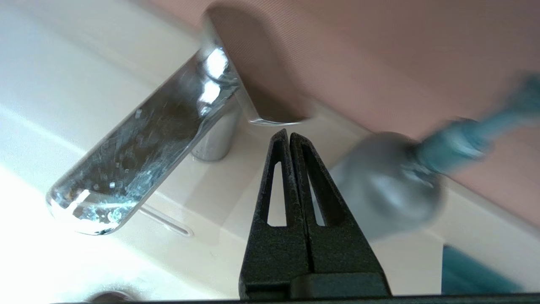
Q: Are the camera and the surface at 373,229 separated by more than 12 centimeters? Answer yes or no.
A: yes
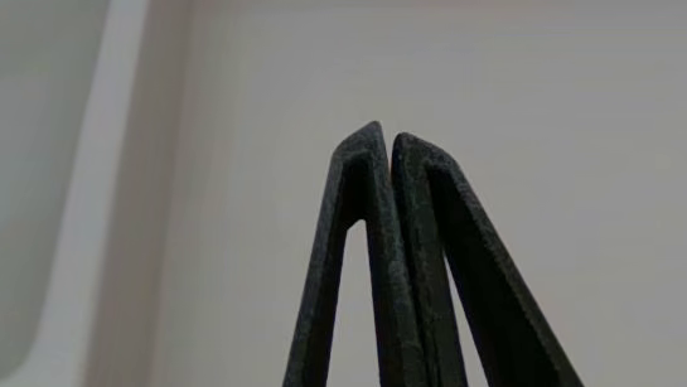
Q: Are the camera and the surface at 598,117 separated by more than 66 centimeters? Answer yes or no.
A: no
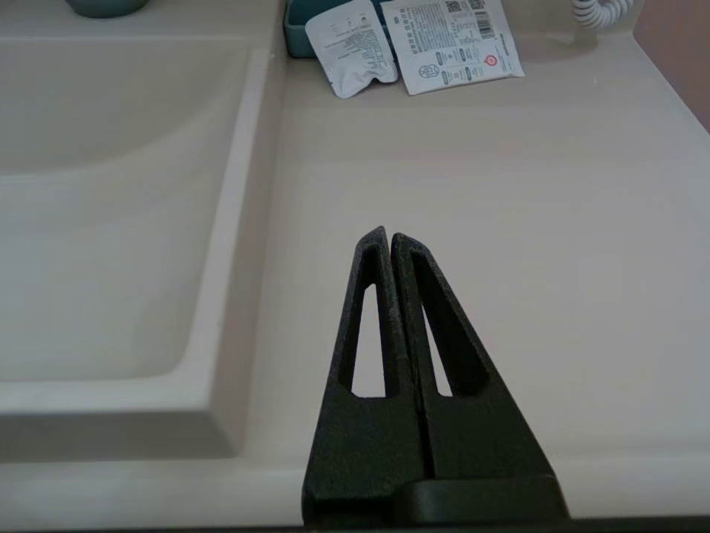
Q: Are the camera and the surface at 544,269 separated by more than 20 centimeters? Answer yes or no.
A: yes
